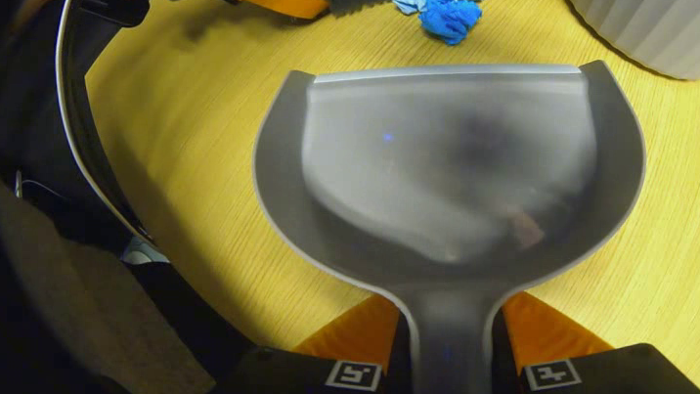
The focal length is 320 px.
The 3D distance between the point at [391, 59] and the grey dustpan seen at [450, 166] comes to 10.9 centimeters.
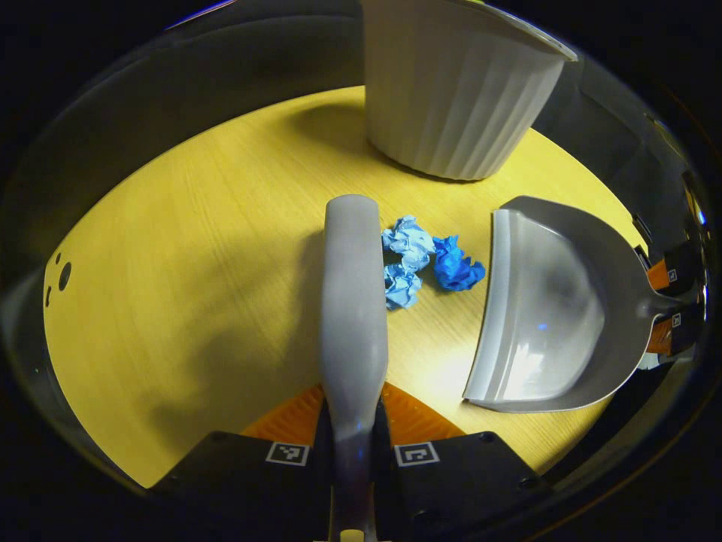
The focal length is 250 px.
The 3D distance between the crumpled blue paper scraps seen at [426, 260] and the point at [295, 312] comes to 10.4 centimeters.
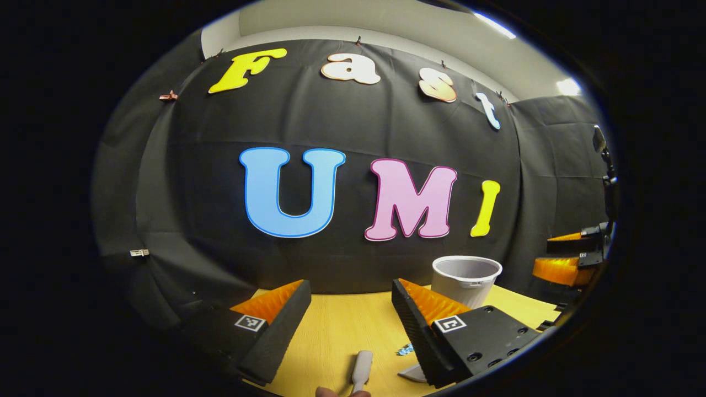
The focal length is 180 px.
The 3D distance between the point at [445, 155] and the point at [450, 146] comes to 5.5 centimeters.
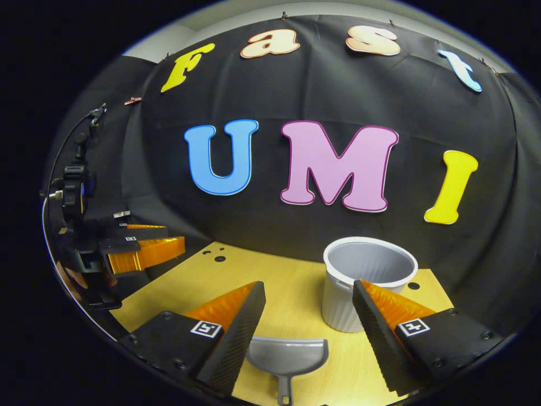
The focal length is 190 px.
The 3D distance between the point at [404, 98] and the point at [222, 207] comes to 75.0 centimeters.
